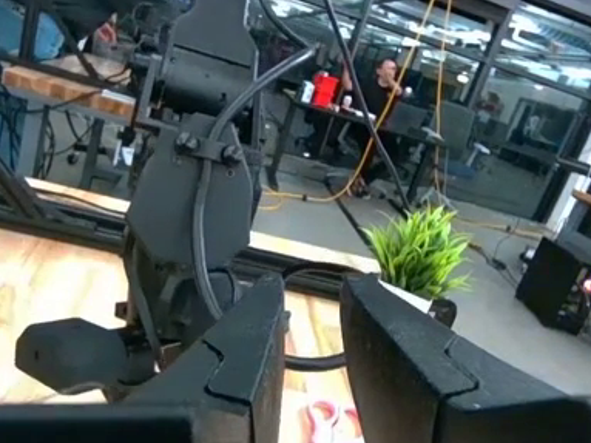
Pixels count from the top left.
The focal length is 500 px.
Input: What's the extra depth of the spot at pixel column 493, row 335 beyond the spot at pixel column 371, row 409?
Output: 2.79 m
Input: The spot at pixel column 392, row 47 or the spot at pixel column 77, row 243: which one is nearer the camera?
Output: the spot at pixel column 77, row 243
Input: How far away does the spot at pixel column 488, row 37 sit from the point where this was shot?
Output: 4.61 m
Input: In the actual world, the spot at pixel column 392, row 47 is how far from the spot at pixel column 347, row 182?
Output: 1.30 m
